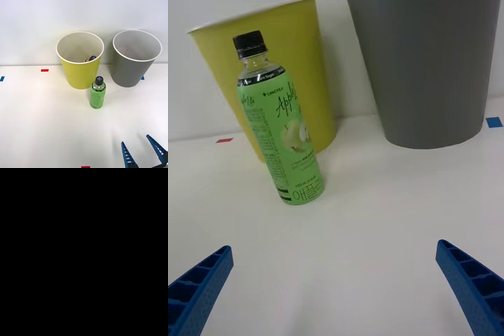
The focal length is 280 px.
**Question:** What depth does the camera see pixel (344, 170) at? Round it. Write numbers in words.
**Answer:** sixteen inches

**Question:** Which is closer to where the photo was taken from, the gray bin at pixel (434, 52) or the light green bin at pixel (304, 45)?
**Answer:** the gray bin

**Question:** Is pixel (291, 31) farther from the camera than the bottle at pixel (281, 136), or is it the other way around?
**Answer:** pixel (291, 31)

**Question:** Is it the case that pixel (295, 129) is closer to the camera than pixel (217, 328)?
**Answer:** no

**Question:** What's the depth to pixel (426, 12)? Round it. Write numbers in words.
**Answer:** twelve inches

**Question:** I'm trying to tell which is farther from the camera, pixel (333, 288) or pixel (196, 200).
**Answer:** pixel (196, 200)

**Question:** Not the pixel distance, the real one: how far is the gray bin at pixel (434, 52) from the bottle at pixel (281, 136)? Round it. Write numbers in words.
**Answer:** eight inches

